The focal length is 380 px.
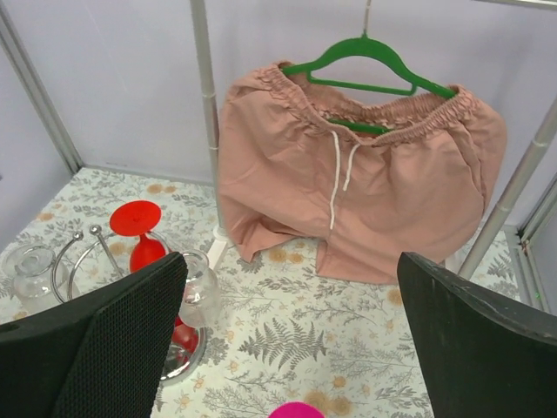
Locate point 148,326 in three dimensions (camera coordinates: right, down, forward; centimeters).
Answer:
(-3.9, 3.6, 11.5)

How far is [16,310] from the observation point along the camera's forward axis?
2.426ft

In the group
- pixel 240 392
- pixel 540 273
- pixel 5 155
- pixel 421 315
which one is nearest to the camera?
pixel 421 315

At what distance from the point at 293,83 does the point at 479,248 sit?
410mm

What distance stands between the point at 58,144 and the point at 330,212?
2.509 feet

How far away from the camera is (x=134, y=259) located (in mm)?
620

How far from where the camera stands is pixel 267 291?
29.87 inches

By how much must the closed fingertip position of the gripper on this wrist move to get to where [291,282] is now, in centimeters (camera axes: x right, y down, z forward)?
(2.1, 13.1, 62.2)

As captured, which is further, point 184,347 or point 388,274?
point 388,274

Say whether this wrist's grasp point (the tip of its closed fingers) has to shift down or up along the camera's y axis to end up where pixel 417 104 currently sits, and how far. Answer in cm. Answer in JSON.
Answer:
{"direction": "up", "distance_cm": 16.3}

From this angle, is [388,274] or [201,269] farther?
[388,274]

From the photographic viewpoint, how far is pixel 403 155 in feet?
1.77

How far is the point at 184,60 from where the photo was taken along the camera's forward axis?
2.561 ft

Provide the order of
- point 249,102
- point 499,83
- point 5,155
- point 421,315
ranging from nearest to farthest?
1. point 421,315
2. point 249,102
3. point 499,83
4. point 5,155

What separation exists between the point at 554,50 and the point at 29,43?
1036 millimetres

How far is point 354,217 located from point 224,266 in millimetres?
299

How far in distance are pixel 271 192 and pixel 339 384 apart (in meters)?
0.35

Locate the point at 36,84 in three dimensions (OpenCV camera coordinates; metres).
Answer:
(-0.567, -0.290, 0.899)

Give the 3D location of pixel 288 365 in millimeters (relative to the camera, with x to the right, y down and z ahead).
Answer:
(18, 272, 650)

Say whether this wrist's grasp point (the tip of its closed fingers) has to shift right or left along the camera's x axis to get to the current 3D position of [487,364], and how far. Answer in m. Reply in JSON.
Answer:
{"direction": "right", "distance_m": 0.041}

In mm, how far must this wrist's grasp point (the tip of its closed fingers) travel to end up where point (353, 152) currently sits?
438

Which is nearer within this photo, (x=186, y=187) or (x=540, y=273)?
(x=540, y=273)

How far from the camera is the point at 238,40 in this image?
0.72 meters

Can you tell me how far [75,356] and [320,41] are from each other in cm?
71.1

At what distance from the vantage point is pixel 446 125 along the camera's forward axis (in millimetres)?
492

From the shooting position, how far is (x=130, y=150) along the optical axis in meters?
1.00

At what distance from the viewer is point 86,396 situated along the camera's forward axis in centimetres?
8.2
